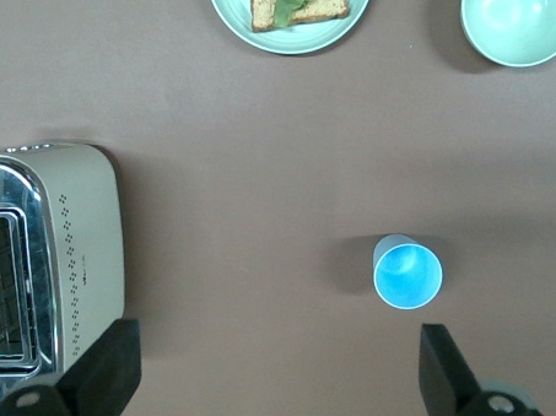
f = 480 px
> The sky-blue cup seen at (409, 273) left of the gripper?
no
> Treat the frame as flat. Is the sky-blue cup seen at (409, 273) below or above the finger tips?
above
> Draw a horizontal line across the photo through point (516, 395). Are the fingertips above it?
yes
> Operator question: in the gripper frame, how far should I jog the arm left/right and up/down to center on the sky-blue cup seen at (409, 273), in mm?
right 131, down 102
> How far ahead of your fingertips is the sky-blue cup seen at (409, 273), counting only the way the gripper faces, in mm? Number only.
416
